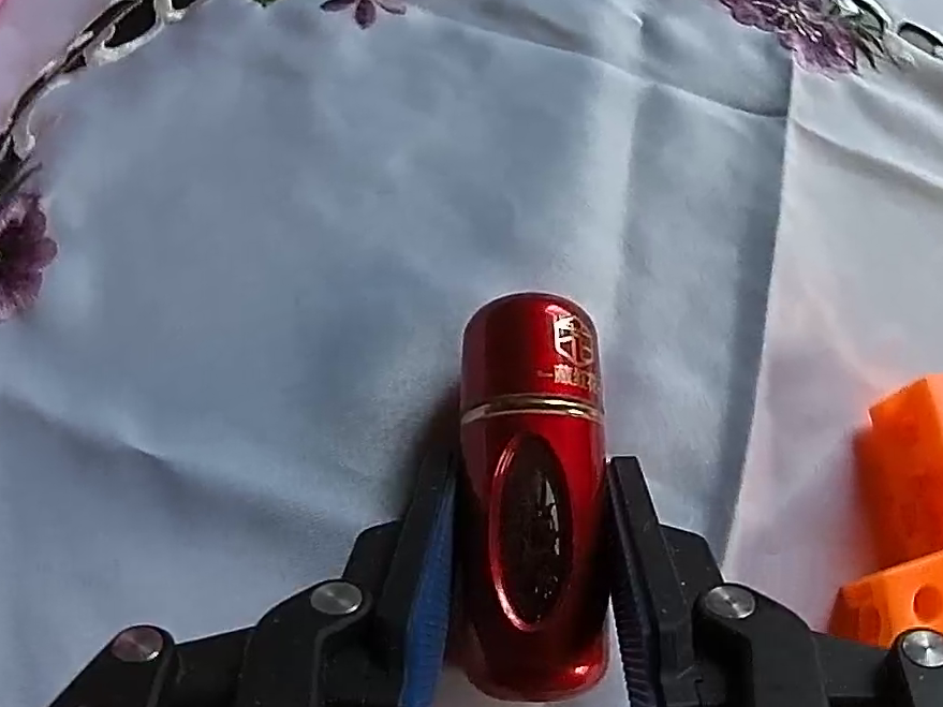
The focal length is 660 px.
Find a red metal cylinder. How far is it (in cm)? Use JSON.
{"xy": [530, 541], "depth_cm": 9.8}
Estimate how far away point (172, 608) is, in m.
0.102
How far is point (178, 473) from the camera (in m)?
0.114
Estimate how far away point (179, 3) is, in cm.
17.5
